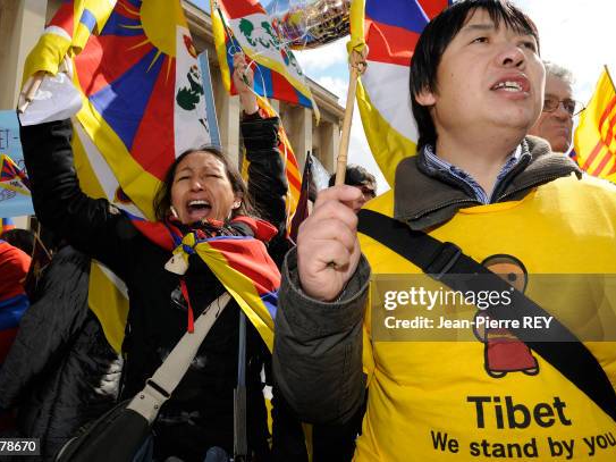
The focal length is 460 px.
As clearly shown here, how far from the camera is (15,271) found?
2459mm

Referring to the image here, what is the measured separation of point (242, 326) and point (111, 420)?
500 mm

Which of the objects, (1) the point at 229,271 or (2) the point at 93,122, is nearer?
(1) the point at 229,271

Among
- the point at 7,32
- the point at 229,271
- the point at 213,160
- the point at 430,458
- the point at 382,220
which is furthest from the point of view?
the point at 7,32

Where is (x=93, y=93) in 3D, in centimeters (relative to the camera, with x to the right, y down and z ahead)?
(-111, -71, 237)

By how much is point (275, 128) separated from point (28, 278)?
1.54 metres

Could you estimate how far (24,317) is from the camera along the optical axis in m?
1.98

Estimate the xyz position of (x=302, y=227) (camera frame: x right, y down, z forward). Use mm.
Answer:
(-11, -6, 854)

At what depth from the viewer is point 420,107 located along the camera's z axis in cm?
147

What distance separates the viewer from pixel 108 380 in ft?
6.41

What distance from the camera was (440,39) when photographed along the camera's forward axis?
4.28 feet

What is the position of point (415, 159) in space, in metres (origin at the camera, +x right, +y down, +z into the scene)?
(0.29, -0.19, 1.23)

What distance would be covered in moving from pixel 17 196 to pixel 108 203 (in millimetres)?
4177

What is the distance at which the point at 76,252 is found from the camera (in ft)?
6.89

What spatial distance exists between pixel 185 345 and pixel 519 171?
1.16 m

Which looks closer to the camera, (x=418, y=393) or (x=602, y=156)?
(x=418, y=393)

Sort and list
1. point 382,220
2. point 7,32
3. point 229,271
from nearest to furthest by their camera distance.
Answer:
point 382,220
point 229,271
point 7,32

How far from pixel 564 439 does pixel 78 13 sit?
6.92 feet

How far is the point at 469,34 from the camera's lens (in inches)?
48.6

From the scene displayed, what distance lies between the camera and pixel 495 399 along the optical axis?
87 cm

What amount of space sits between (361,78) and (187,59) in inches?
46.5

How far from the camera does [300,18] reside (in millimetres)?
2852
